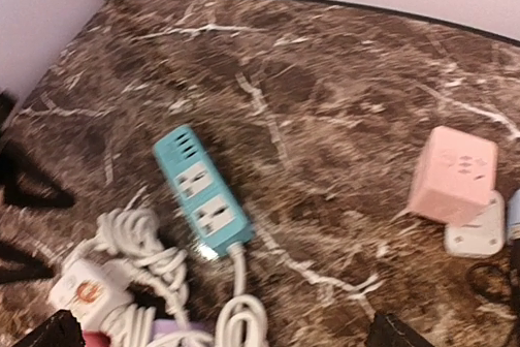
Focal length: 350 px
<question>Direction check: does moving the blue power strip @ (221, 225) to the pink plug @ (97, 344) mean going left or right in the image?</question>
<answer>left</answer>
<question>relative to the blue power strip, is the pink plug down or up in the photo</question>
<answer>down</answer>
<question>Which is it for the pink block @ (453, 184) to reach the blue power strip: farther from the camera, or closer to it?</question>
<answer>farther</answer>
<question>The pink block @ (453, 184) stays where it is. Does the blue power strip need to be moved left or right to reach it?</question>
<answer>right</answer>
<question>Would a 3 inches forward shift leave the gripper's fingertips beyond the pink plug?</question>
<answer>No.</answer>
